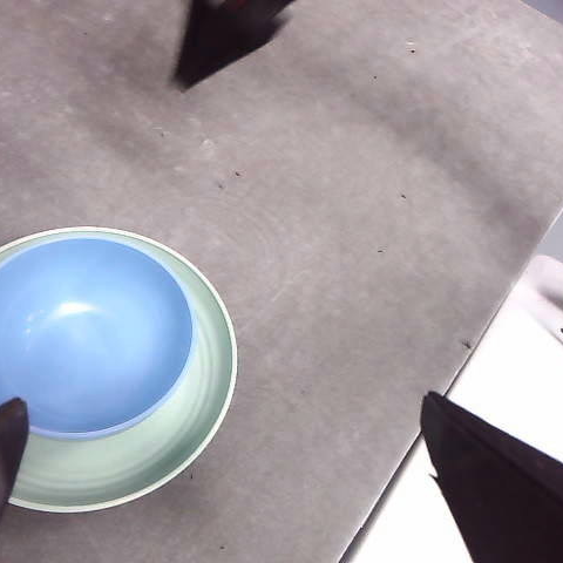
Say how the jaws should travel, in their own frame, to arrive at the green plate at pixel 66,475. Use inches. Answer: Move 3.8 inches left, 5.8 inches down and 6.0 inches forward.
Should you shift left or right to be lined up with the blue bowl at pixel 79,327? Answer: Left!
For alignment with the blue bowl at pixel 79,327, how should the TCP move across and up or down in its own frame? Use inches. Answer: The sideways and vertical offset from the gripper's axis to the blue bowl at pixel 79,327 is 4.1 inches left and 3.5 inches down.
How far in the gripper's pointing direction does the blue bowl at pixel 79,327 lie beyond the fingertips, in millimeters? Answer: About 233 millimeters.
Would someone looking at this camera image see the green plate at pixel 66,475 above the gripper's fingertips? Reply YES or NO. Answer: NO.
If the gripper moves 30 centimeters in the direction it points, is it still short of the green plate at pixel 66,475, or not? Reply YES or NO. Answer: NO.
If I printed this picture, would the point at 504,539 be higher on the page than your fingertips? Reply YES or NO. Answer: NO.
